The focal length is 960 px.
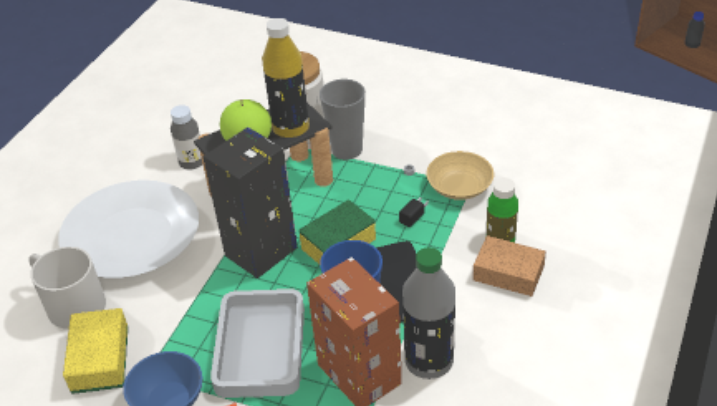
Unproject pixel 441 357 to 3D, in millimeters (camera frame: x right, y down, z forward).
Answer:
(104, 194, 1198)

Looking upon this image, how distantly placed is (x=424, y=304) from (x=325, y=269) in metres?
0.182

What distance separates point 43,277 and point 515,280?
2.109 feet

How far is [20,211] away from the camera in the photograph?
149.7 centimetres

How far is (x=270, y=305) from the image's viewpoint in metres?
1.325

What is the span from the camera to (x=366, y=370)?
1149 mm

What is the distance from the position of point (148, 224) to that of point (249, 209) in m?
0.245

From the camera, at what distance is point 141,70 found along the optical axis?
1751mm

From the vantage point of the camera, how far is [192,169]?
1.547 metres

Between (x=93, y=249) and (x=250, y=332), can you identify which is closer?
(x=250, y=332)

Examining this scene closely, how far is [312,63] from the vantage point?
1.515m

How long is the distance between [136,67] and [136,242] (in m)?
0.454

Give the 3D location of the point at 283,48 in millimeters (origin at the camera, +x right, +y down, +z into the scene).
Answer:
(-101, -210, 1330)

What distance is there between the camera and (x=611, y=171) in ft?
4.897

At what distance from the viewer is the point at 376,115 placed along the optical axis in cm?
162.5

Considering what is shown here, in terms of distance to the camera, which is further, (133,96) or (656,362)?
(133,96)

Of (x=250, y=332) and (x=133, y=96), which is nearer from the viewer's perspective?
(x=250, y=332)
